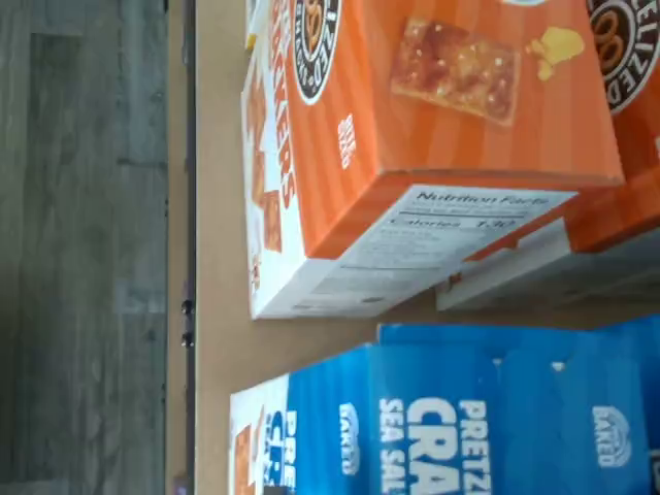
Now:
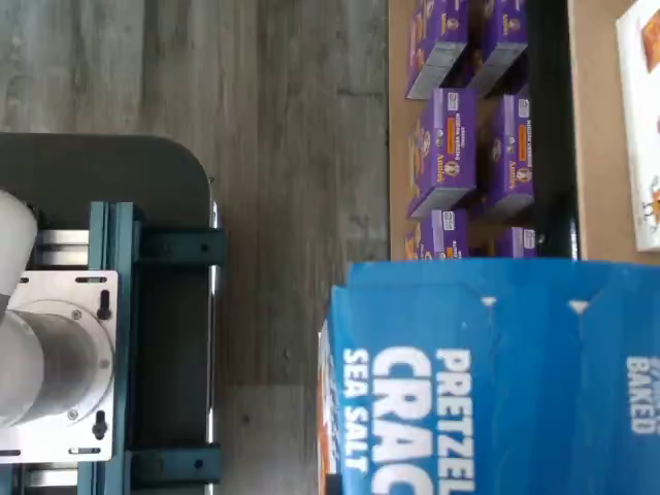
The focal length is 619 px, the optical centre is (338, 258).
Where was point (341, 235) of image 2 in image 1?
[117, 310]
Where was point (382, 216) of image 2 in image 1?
[163, 288]
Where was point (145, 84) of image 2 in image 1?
out of view
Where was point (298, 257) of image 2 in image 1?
[66, 335]
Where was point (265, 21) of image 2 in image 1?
[38, 89]
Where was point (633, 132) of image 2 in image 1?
[246, 202]
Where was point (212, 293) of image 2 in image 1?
out of view
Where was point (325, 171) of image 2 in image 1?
[101, 243]
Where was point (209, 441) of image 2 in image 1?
out of view
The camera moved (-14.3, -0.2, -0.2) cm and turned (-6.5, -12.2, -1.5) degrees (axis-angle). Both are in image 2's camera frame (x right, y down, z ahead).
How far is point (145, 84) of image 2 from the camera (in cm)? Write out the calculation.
Match in image 1: out of view, so can't triangulate
Depth ≈ 110.5 cm
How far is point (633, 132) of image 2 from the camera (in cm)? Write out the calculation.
Match in image 1: (246, 202)
Lens distortion: small
Without the rotation = (246, 202) rotated by (6.5, 12.2, 1.5) degrees = (381, 130)
Parallax in x = 381 − 633 = -252 px
Pixels from centre = 381 − 338 = 43 px
Depth = (focal length × move right − pixels from centre × move ahead) / parallax = (619 × (-14.3) − 43 × (-0.2)) / (-252) = (-8851.7 − (-8.6)) / (-252) = -8843.1 / (-252) = 35.1 cm
